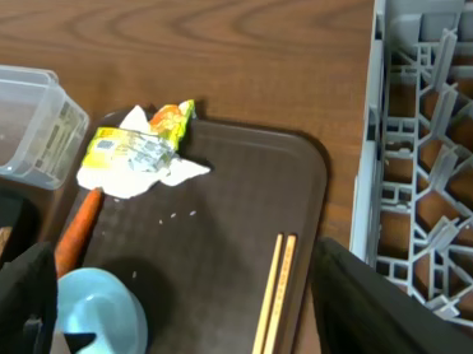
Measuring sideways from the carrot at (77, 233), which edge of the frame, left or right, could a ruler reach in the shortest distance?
Left.
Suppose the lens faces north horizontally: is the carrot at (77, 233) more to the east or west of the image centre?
West.
